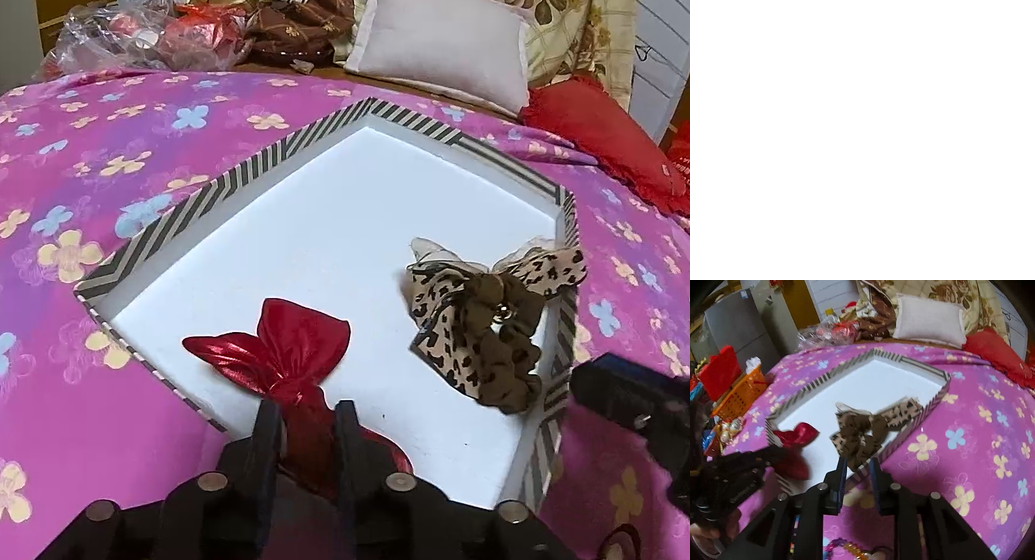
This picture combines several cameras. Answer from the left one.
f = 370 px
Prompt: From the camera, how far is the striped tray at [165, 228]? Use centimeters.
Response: 18.6 centimeters.

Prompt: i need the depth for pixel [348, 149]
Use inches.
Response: 12.9 inches.

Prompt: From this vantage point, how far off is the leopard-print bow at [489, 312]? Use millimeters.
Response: 180 millimeters.

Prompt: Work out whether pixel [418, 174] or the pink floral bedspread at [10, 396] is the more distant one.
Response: Pixel [418, 174].

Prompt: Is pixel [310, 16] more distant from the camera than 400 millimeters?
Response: Yes.

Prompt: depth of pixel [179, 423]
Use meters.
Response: 0.147 meters.

